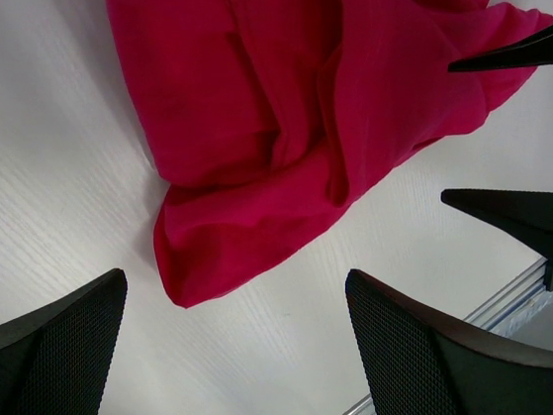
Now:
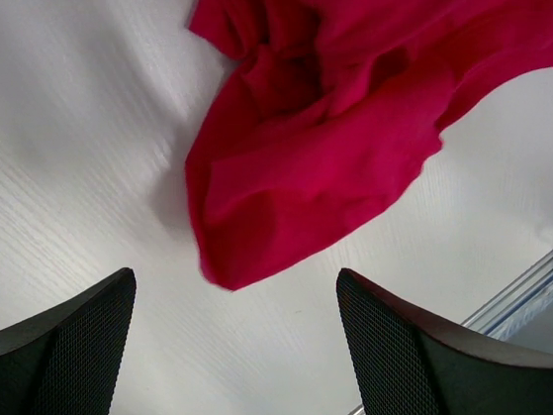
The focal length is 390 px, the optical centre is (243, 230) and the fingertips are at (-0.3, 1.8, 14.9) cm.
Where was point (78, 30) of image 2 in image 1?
[85, 42]
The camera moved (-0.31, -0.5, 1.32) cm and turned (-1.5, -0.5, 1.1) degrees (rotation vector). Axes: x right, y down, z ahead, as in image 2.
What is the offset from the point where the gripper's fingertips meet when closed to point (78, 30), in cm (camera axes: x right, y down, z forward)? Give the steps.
Match in image 1: (85, 42)
Lens distortion: small
With the camera's turn undone = (85, 42) rotated by (1.5, 0.5, -1.1) degrees = (83, 33)
Disparity in x = 83 - 78 = 5 px, too small to triangulate
Depth by eye ~ 16.3 cm
Right of the camera ~ -7.0 cm
Down from the camera ~ -8.5 cm
Offset = (right, down, depth) - fingertips = (-7.0, -8.5, 16.3) - (-0.3, 1.8, 14.9) = (-6.7, -10.3, 1.4) cm
Between the fingers? no
